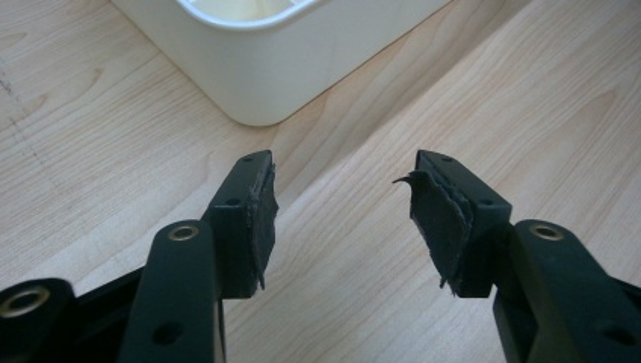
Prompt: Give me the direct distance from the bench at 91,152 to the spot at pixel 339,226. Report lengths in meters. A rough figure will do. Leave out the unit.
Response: 0.14

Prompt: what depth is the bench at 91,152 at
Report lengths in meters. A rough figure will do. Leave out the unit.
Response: 0.18

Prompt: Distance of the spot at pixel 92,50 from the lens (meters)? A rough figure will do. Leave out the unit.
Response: 0.21

